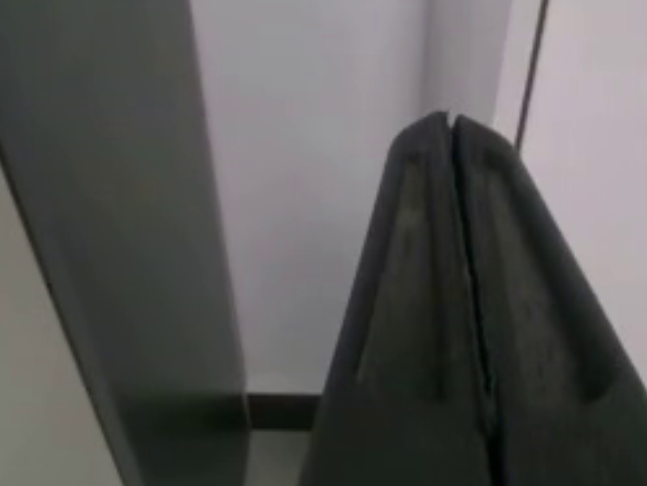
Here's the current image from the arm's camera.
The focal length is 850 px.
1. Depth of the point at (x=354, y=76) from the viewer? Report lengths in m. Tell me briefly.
0.562 metres.
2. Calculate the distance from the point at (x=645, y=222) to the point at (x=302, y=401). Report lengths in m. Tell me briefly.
roughly 0.598 metres
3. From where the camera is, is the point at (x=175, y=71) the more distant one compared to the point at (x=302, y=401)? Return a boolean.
False
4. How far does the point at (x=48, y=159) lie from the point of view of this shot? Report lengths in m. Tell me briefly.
Depth: 0.308 metres.
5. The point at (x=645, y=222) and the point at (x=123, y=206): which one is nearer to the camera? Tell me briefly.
Should be the point at (x=645, y=222).
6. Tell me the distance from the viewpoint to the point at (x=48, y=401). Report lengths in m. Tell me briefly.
Roughly 0.393 metres from the viewpoint.
